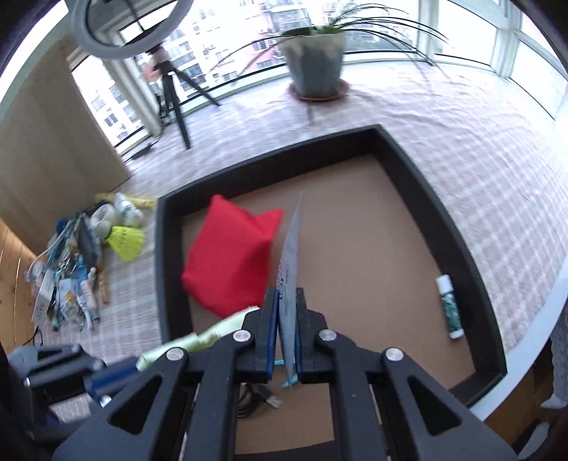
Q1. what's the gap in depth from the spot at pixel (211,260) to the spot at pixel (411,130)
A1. 88 millimeters

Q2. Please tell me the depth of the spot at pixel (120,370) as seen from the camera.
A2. 67 millimeters

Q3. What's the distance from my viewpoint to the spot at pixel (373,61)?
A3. 439 millimeters

